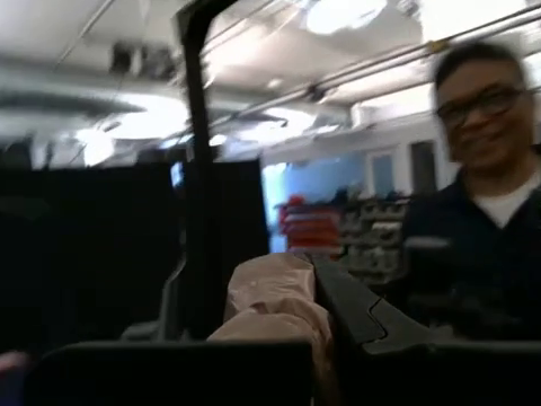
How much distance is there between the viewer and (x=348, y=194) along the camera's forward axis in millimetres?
3763

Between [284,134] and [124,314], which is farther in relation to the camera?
[284,134]

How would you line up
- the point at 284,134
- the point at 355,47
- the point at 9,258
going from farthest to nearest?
the point at 284,134 > the point at 355,47 > the point at 9,258

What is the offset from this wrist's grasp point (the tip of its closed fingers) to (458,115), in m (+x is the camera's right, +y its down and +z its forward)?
(0.318, -0.174, 0.525)

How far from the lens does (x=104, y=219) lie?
90.55 inches

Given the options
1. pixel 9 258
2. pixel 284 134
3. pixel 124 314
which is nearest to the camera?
pixel 9 258

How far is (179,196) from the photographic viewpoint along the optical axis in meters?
2.64

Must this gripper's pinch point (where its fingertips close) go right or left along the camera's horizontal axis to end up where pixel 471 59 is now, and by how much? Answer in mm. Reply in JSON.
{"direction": "right", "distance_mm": 335}

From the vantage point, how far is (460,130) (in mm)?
638

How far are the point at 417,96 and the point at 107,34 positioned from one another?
12.591 feet

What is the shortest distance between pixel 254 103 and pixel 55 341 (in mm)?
3792

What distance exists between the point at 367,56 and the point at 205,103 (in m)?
4.24

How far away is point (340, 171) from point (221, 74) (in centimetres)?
206.1

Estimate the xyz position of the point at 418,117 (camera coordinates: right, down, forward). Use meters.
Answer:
(2.076, -1.190, 5.070)

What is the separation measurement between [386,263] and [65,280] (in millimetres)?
2679

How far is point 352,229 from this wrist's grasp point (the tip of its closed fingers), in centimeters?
370.3

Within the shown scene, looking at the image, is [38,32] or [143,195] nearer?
[143,195]

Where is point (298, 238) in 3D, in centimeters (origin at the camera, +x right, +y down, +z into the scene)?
(31.5, 40.5, 415.9)

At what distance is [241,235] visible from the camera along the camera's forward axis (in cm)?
294.0

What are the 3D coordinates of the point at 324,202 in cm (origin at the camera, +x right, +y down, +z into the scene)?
(57.4, -0.4, 391.4)

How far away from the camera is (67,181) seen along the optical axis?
219.4 centimetres

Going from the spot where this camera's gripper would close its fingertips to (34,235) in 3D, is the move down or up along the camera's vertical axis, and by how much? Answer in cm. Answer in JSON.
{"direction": "down", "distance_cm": 16.0}

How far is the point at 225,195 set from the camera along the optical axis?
9.473 feet

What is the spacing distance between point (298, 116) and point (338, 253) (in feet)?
7.56

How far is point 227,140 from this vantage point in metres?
5.12

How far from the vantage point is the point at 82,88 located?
3972 mm

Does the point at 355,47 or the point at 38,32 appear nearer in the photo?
the point at 38,32
